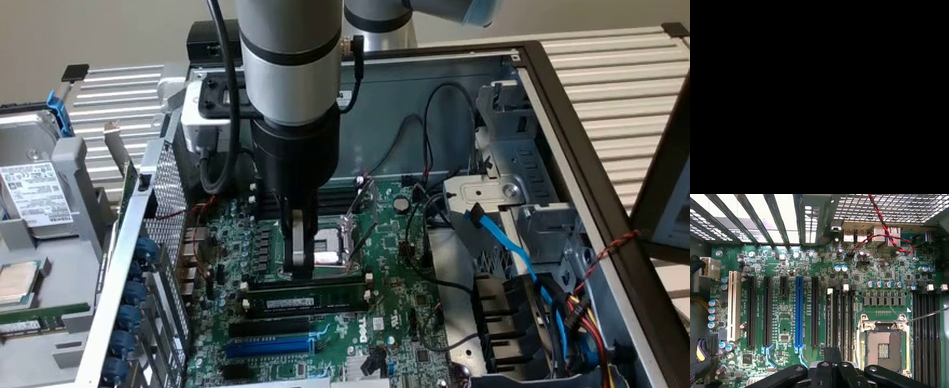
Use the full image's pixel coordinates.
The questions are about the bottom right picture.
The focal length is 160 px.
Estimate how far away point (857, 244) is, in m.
0.216
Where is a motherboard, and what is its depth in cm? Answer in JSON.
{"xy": [787, 327], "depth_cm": 21.3}
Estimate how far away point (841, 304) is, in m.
0.218
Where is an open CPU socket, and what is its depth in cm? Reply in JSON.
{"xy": [884, 345], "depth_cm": 22.1}
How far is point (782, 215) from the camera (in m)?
0.142
